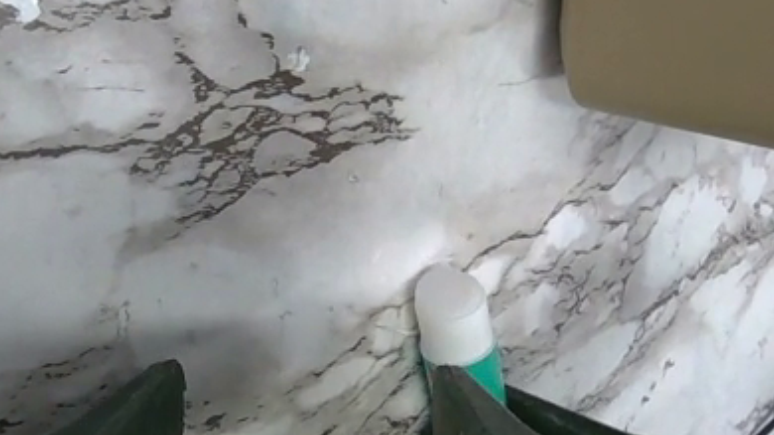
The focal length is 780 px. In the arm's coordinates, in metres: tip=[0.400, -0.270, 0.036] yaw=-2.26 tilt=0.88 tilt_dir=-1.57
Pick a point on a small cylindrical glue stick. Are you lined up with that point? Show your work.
Small cylindrical glue stick: at (449, 302)
Spot straight below the gripper: (239, 348)
Error right in the picture ≈ 0.055 m
Error up in the picture ≈ -0.002 m
Picture right, in the arm's axes = (cos(yaw), sin(yaw)) = (cos(-2.26), sin(-2.26)) = (-0.636, -0.772)
Picture up, in the arm's axes = (-sin(yaw), cos(yaw)) = (0.772, -0.636)
Move = error right × picture right + error up × picture up = 0.055 × (-0.636, -0.772) + (-0.002) × (0.772, -0.636) = (-0.037, -0.041) m
Target = tip + move = (0.400, -0.270) + (-0.037, -0.041) = (0.363, -0.311) m
Distance to move = √((-0.037)² + (-0.041)²) = 0.055 m
Lined up (within 0.02 m)? 0.055 ≥ 0.02, so no
